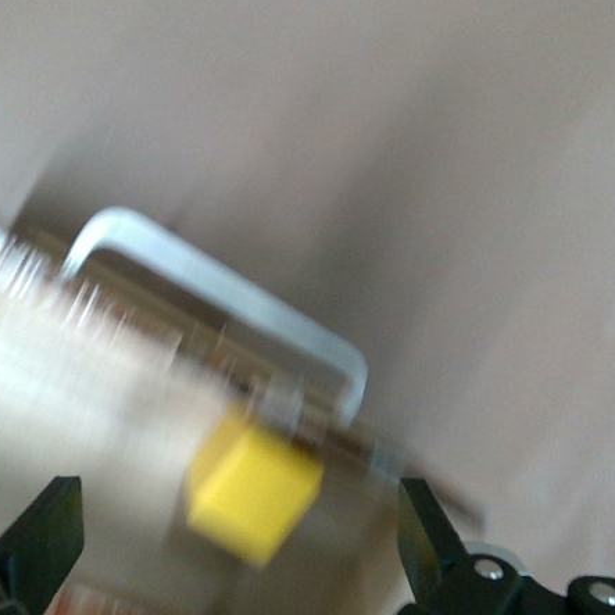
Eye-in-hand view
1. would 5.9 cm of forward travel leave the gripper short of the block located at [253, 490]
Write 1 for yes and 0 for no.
1
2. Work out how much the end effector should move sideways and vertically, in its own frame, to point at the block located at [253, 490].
left by 0.1 cm / down by 4.9 cm
